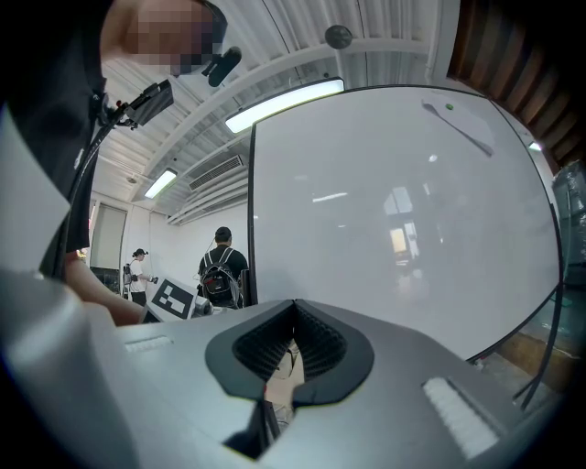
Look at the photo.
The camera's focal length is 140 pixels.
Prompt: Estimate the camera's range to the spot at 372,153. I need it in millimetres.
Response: approx. 298 millimetres

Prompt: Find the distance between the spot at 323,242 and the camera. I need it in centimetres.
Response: approx. 30 centimetres

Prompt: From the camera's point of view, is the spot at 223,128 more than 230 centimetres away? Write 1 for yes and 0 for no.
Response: 0

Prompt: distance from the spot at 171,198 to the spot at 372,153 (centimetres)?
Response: approx. 394 centimetres

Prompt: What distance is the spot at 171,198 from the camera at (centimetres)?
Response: approx. 260 centimetres

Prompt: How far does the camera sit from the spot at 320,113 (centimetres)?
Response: approx. 37 centimetres

